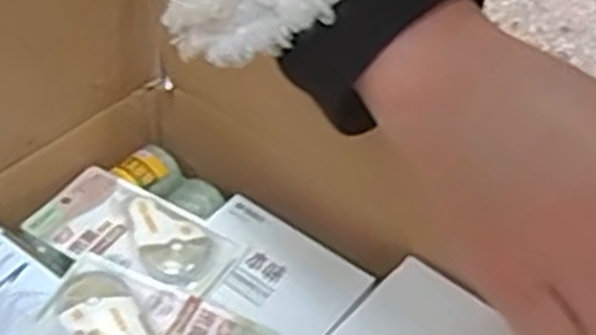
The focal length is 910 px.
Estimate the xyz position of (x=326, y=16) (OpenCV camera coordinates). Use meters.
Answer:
(0.009, -0.050, 0.300)

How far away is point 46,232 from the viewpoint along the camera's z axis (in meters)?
0.706

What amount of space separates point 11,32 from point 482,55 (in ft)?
1.353

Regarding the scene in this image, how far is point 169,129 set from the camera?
0.794 meters

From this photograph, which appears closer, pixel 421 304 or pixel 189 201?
pixel 421 304

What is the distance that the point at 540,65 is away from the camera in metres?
0.281

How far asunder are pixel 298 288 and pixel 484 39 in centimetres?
41.8

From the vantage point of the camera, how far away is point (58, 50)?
2.155 feet

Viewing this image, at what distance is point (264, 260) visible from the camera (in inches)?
27.72

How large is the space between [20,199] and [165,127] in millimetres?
143

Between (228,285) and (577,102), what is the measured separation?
441 mm

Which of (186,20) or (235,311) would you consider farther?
(235,311)

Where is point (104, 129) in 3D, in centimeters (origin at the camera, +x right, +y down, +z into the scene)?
(-16.5, -3.2, 75.9)

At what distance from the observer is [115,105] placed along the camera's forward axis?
0.754 metres

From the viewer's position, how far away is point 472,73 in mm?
288

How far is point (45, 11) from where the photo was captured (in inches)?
24.37

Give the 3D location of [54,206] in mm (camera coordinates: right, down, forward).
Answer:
(-197, 32, 723)

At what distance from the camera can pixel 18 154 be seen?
700mm

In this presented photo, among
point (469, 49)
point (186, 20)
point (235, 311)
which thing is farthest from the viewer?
point (235, 311)

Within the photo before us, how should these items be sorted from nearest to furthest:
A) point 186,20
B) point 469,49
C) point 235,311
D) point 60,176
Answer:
point 469,49 → point 186,20 → point 235,311 → point 60,176

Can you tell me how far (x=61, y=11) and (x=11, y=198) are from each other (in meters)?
0.172

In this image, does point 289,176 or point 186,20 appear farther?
point 289,176
